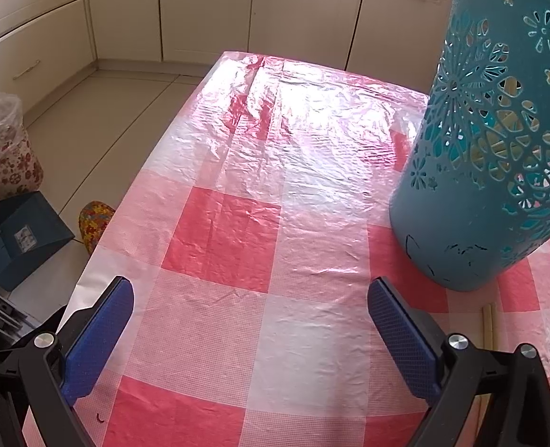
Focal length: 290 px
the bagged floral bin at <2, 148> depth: 18.2 inches.
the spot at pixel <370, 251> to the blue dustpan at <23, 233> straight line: 31.3 inches.
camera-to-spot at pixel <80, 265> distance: 21.7 inches.
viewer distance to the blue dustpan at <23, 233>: 21.5 inches.
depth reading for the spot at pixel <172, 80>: 41.5 inches.
